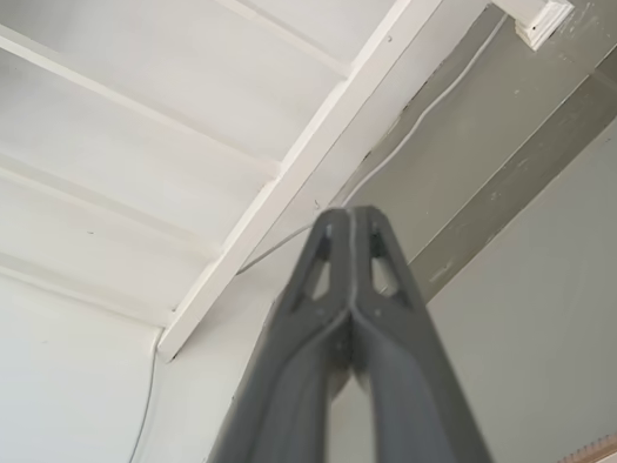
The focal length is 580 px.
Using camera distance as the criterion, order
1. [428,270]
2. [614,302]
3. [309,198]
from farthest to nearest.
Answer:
1. [309,198]
2. [428,270]
3. [614,302]

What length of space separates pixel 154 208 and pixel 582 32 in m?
0.786

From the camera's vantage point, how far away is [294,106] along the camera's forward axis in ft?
3.425

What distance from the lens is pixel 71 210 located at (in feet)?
3.331

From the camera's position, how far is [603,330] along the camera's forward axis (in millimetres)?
566

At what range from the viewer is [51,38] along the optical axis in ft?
3.105

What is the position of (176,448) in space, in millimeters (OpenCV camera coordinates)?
(-241, 399, 1103)

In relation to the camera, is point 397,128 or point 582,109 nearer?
point 582,109

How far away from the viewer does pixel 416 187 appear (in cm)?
84.7

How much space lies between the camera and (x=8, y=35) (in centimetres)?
70.6

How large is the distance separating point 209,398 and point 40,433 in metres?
0.291

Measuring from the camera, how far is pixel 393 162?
949 mm

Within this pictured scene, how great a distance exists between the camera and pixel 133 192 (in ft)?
3.552

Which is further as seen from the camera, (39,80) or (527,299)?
(39,80)

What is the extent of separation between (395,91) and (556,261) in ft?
1.511

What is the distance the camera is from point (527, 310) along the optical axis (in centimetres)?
66.5

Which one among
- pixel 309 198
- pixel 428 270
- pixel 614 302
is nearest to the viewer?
pixel 614 302

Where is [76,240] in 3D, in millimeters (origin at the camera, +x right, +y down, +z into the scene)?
(-402, 15, 1017)

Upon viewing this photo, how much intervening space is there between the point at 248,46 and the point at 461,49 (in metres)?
0.360

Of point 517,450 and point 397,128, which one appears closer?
point 517,450

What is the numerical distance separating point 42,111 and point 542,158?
0.824 metres

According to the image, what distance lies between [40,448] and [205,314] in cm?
34.5

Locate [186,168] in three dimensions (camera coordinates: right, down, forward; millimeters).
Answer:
(-235, -122, 1112)
